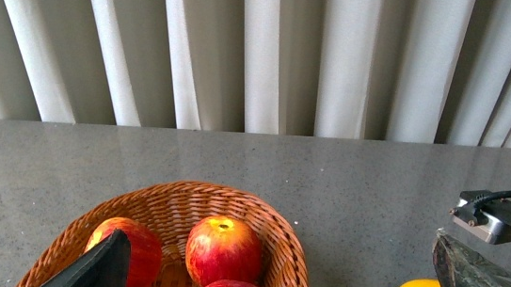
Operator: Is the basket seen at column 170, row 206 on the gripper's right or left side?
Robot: left
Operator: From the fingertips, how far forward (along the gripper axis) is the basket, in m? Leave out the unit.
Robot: 0.273
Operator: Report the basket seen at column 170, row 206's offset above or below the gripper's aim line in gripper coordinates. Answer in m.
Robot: 0.188 down
